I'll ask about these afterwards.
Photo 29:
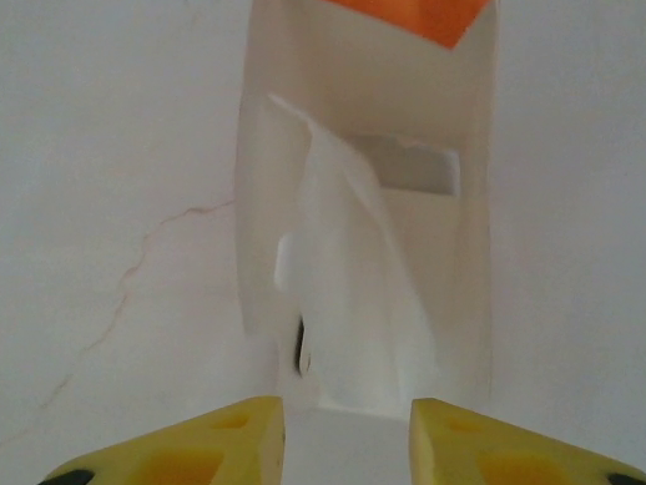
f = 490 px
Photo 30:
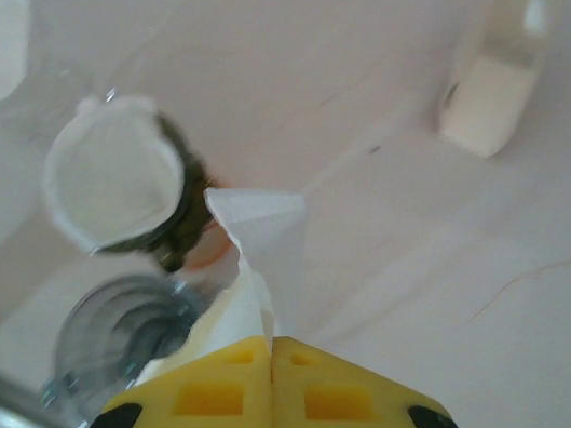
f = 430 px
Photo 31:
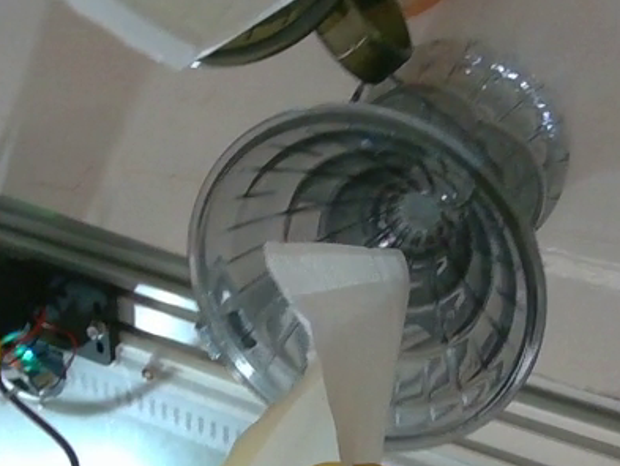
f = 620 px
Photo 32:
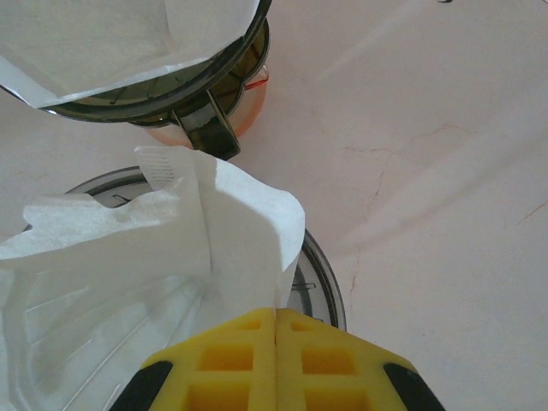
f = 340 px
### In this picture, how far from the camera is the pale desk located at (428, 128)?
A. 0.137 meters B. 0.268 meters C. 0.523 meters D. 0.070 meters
B. 0.268 meters

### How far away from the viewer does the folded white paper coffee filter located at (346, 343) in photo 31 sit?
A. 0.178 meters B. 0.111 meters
B. 0.111 meters

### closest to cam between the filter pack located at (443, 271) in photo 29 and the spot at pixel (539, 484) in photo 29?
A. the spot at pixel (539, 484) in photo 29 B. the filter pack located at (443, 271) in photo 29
A. the spot at pixel (539, 484) in photo 29

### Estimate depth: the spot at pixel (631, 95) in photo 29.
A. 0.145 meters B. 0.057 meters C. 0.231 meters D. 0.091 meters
C. 0.231 meters

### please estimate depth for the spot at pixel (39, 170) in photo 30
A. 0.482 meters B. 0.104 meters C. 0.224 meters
A. 0.482 meters

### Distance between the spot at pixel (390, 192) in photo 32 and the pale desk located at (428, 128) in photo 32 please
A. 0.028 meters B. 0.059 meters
B. 0.059 meters

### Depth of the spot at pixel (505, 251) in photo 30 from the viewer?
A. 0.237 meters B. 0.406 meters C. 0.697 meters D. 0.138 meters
B. 0.406 meters

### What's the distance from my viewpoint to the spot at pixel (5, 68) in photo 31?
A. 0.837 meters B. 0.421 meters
B. 0.421 meters

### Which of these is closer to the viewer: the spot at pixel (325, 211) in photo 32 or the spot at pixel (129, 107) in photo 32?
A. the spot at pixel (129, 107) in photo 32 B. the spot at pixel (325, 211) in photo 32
A. the spot at pixel (129, 107) in photo 32

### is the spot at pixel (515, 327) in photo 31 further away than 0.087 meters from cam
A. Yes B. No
A. Yes

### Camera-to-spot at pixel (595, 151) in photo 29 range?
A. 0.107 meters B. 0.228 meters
B. 0.228 meters

